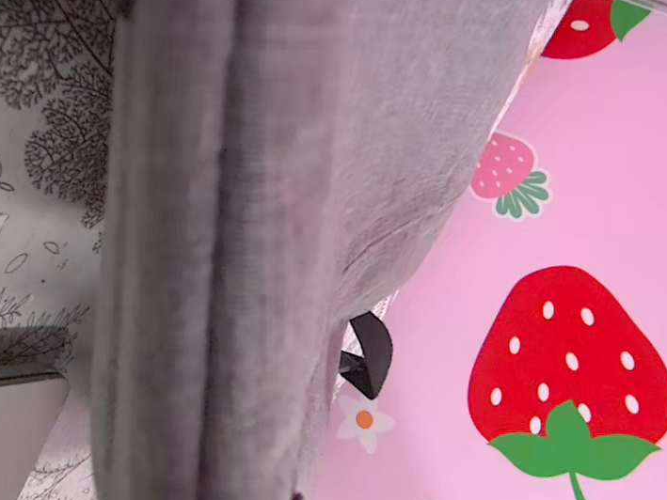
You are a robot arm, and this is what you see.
What's the distance to the spot at (184, 423) from the camera position in cm? Roughly is fine.
7 cm
depth of the spot at (595, 7)
In cm, please. Roughly is fine.
70 cm
Is the spot at (24, 323) nearer than 30 cm to the camera or not?
Yes
